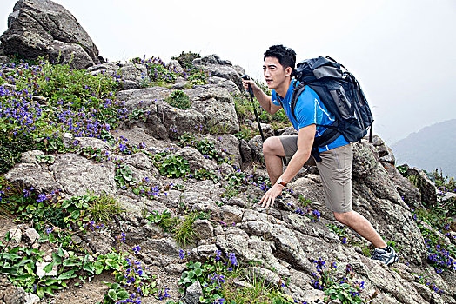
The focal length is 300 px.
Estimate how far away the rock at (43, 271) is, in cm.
347.4
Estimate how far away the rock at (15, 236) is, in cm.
374.2
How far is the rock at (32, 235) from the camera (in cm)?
381.6
